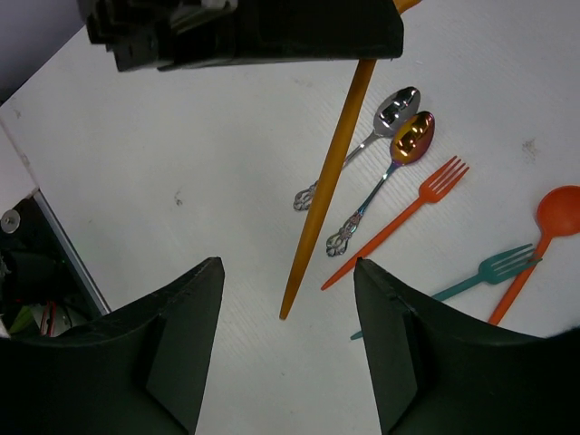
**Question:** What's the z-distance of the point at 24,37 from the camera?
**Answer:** Approx. 0.465m

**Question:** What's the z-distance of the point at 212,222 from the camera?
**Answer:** Approx. 0.385m

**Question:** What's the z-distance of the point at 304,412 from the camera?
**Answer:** Approx. 0.337m

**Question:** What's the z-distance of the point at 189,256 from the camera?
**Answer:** Approx. 0.385m

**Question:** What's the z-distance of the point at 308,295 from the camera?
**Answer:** Approx. 0.351m

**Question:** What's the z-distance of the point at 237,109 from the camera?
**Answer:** Approx. 0.396m

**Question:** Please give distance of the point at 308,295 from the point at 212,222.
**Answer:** Approx. 0.128m

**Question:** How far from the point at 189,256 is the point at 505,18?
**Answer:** Approx. 0.398m

